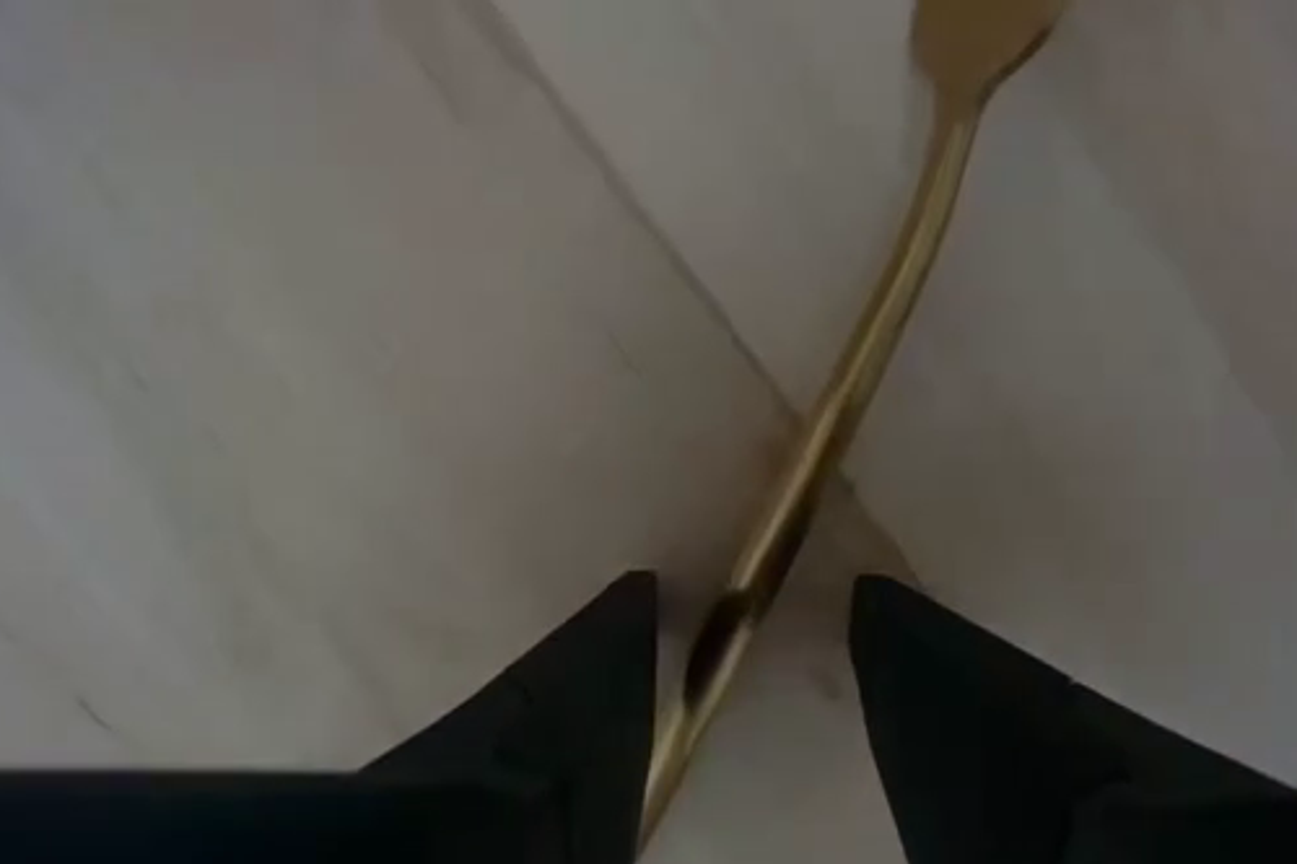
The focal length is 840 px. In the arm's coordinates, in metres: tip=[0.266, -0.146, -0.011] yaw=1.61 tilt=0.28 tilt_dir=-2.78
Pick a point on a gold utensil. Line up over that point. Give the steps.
Gold utensil: at (833, 429)
Spot straight below the gripper: (773, 616)
Error right in the picture ≈ 0.008 m
Error up in the picture ≈ 0.025 m
Picture right, in the arm's axes = (cos(yaw), sin(yaw)) = (cos(1.61), sin(1.61)) = (-0.039, 0.999)
Picture up, in the arm's axes = (-sin(yaw), cos(yaw)) = (-0.999, -0.039)
Move = error right · picture right + error up · picture up = 0.008 · (-0.039, 0.999) + 0.025 · (-0.999, -0.039) = (-0.025, 0.007) m
New position = tip + move = (0.266, -0.146) + (-0.025, 0.007) = (0.241, -0.139) m
Distance to move = √((-0.025)² + 0.007²) = 0.026 m
Lined up before moving (within 0.02 m)? 0.026 ≥ 0.02, so no
